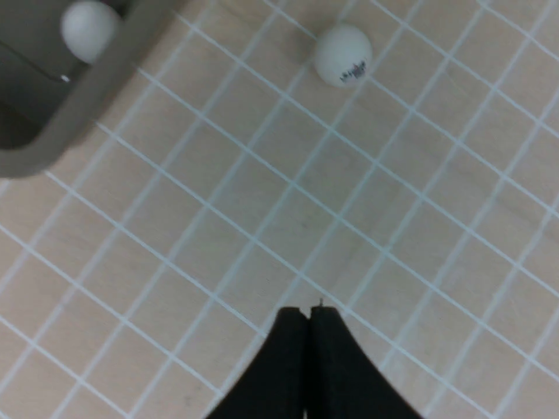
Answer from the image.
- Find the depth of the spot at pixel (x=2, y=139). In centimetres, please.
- Approximately 30.7 cm.
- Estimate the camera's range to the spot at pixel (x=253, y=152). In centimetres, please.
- Approximately 37.2 cm.
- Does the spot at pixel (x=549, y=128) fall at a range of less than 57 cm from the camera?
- Yes.
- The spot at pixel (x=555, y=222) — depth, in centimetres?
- Approximately 36.7 cm.
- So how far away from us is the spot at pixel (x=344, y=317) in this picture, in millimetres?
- Approximately 358 mm.
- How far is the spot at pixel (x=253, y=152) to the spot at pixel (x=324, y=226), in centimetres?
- Approximately 7.2 cm.
